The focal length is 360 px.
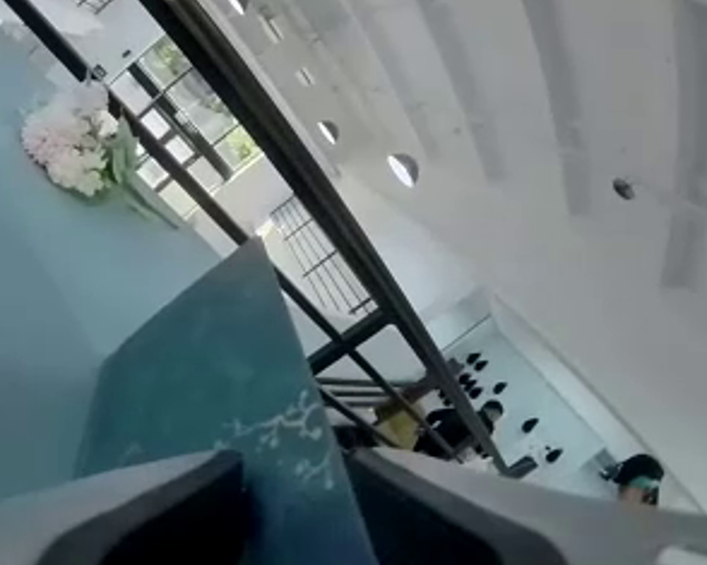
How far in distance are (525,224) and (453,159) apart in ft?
5.14

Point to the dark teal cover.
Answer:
(234,395)

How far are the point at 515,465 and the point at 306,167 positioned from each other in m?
3.58

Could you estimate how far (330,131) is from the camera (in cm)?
635.8

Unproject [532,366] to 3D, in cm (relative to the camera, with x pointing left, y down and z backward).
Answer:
(-277.1, 128.8, -534.4)

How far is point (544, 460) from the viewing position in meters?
4.63

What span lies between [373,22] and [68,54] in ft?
16.59

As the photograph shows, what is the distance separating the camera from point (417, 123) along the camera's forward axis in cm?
565.0

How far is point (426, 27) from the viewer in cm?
380.0

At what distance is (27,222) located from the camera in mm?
224

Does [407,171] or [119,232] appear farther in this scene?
[407,171]

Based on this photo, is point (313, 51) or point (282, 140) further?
point (313, 51)

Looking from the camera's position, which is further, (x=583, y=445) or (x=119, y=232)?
(x=583, y=445)

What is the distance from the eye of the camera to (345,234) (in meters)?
0.88

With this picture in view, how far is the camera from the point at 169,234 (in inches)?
20.03

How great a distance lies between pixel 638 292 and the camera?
12.274 feet

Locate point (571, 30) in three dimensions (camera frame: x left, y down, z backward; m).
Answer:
(-1.926, -2.120, -2.540)

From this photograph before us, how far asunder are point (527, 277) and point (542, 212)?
1.09m
